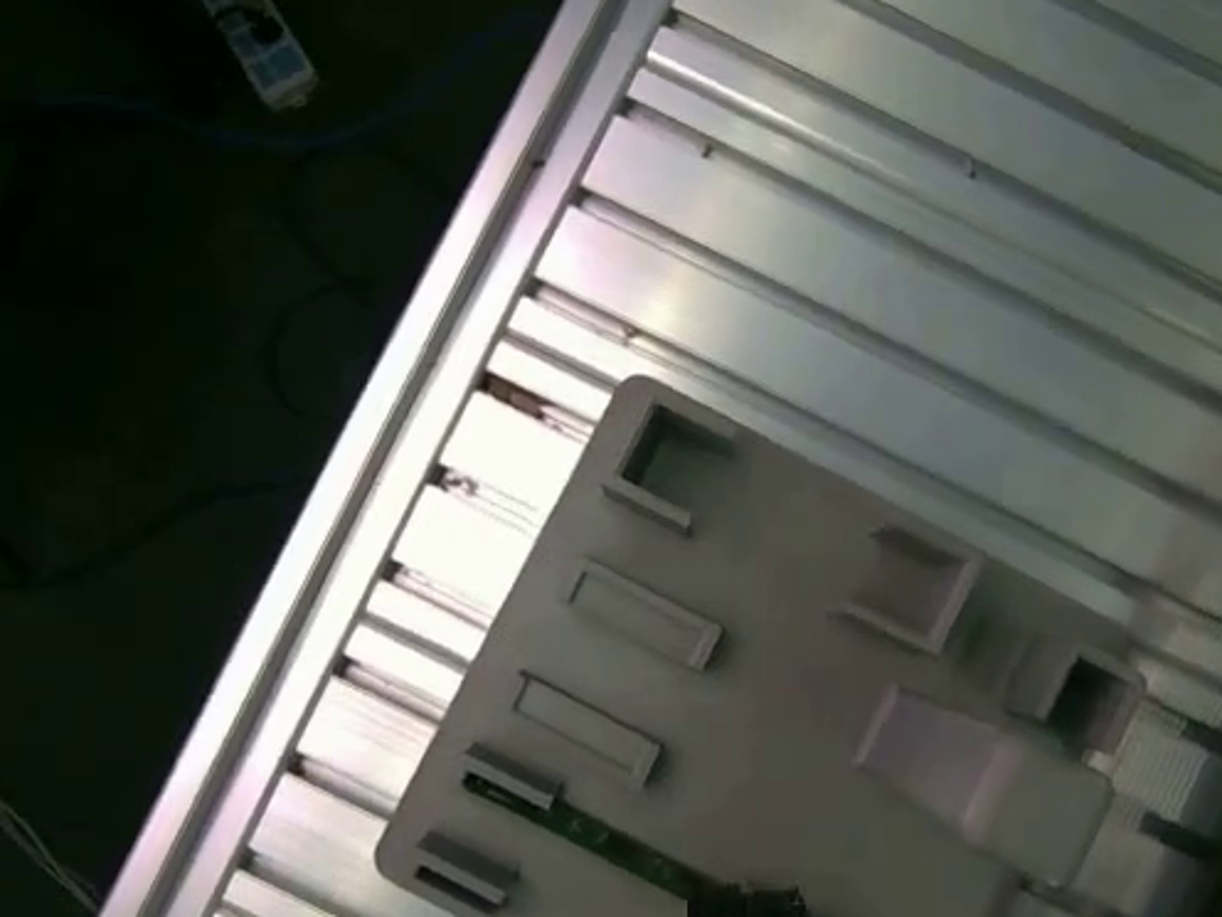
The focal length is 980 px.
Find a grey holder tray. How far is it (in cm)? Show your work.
Position in the image: (755, 679)
Opposite edges: (496, 618), (1010, 890)
Apparent size = sqrt((1010 - 496)^2 + (890 - 618)^2) = 582 px
Physical size: about 21.6 cm
Depth = focal length * physical size / apparent size = 980 * 21.6 / 582 = 36.4 cm
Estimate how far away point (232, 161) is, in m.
1.185
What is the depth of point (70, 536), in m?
1.167
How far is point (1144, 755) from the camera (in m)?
0.371
